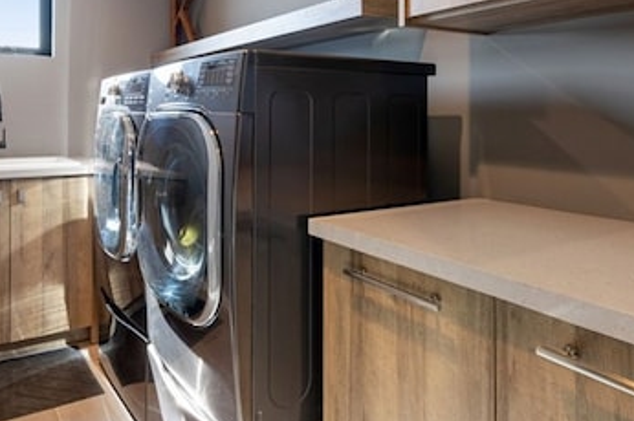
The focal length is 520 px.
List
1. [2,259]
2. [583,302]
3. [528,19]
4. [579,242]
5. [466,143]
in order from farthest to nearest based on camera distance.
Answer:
[2,259]
[466,143]
[528,19]
[579,242]
[583,302]

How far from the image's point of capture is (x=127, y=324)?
1974 mm

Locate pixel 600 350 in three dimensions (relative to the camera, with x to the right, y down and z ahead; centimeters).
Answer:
(38, 19, 82)

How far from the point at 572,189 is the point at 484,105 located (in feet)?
1.14

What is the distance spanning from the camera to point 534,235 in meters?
1.19

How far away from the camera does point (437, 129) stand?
178cm

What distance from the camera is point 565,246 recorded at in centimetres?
110

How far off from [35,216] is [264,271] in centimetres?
162

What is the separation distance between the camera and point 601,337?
2.67ft

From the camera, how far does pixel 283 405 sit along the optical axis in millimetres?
1372

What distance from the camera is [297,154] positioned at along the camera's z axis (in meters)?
1.30

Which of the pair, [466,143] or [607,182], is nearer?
[607,182]

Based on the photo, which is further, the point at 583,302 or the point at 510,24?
the point at 510,24

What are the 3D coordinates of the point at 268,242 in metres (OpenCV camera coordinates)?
(-0.13, 0.07, 1.28)

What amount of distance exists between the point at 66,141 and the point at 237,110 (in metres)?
2.16

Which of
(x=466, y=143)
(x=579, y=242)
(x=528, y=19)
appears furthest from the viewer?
(x=466, y=143)

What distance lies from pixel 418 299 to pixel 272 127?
0.51 m

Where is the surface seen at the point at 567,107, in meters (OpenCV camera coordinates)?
(0.65, -0.28, 1.44)

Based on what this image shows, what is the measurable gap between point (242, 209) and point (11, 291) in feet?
5.63

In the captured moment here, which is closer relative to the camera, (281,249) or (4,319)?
(281,249)

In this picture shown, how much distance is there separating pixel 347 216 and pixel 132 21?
2.42m

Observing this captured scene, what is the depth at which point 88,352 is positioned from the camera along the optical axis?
8.57 ft

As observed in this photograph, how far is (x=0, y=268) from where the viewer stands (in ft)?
7.50
